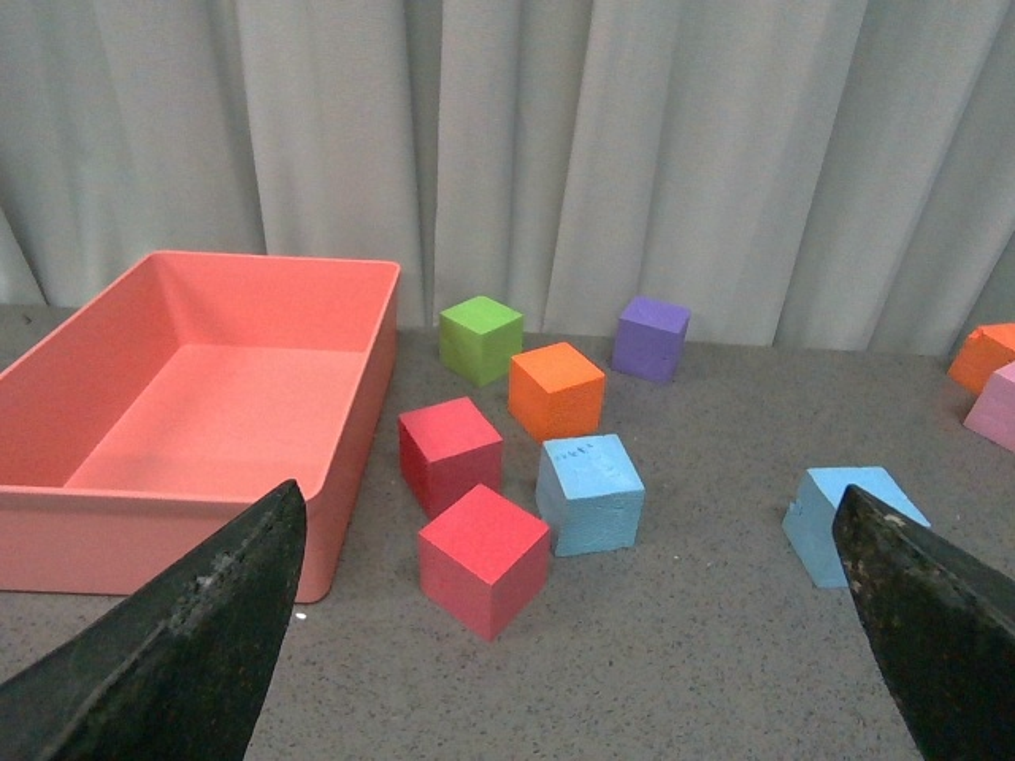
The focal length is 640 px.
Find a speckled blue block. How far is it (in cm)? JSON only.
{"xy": [590, 490], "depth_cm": 42.5}
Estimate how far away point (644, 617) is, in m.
0.41
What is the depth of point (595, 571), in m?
0.44
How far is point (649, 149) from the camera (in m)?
0.61
